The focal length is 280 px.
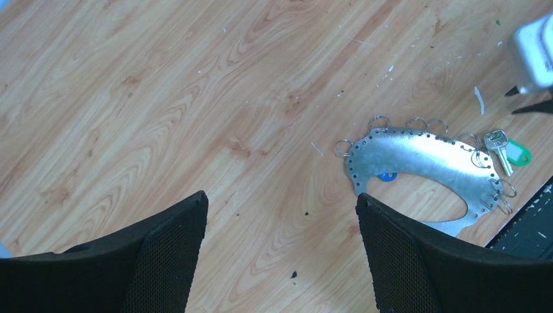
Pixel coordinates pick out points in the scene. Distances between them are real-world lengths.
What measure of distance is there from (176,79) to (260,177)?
17.4cm

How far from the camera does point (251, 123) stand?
1.167 ft

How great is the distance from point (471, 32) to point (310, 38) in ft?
0.625

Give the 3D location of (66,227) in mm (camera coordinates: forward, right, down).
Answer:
(377, -290, 93)

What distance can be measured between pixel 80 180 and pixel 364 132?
38.1 centimetres

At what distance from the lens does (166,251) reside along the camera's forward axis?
0.098m

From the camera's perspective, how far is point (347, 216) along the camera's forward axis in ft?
1.086

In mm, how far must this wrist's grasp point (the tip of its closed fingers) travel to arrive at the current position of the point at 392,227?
65

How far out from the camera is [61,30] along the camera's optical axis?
1.328ft

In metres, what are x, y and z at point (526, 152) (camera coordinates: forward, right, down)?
(0.310, 0.273, -0.008)

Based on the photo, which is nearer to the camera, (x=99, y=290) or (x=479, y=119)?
(x=99, y=290)

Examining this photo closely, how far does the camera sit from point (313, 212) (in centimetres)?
33.7

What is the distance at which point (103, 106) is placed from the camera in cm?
38.5

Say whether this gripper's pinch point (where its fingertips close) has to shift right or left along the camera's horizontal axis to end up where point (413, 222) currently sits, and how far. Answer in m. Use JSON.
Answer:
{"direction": "right", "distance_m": 0.049}

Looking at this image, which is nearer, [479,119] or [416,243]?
[416,243]

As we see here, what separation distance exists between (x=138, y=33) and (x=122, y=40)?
26mm

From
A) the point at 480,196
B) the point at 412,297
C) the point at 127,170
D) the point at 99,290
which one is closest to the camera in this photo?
the point at 99,290

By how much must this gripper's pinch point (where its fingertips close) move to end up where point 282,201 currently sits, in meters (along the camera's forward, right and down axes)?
(0.193, 0.001, 0.033)

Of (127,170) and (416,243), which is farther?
(127,170)

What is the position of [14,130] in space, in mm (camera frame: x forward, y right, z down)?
(400, -384, -41)

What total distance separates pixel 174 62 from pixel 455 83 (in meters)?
0.354

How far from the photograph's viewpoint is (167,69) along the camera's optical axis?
37.7 cm

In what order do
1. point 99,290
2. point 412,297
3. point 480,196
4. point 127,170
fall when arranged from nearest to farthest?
point 99,290 < point 412,297 < point 480,196 < point 127,170

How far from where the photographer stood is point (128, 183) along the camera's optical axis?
0.371 metres

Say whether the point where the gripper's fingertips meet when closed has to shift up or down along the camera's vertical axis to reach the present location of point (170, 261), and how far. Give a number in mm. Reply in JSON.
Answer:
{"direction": "down", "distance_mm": 19}

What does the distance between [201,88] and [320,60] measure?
0.157 metres

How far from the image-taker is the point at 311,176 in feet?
1.117
